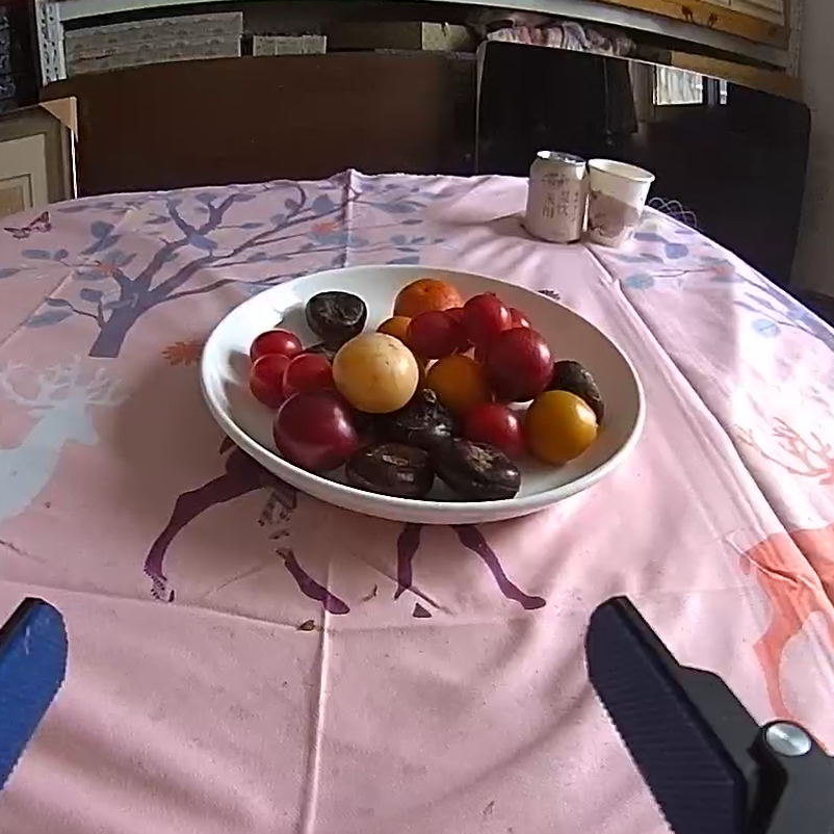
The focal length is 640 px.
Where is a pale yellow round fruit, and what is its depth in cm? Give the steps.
Position in the image: (376, 370)
Opposite edges: (349, 341), (404, 405)
Apparent span = √((404 − 349)² + (405 − 341)²) = 84 px
Physical span ≈ 4.1 cm
Distance from the camera = focal length × physical span ÷ apparent span = 640 × 4.1 ÷ 84 = 31.2 cm
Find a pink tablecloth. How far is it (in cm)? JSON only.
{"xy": [231, 743], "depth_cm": 21.0}
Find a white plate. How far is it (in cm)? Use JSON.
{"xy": [621, 410], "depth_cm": 33.7}
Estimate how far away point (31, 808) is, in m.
0.178
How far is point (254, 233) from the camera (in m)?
0.646
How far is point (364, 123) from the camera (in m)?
1.269
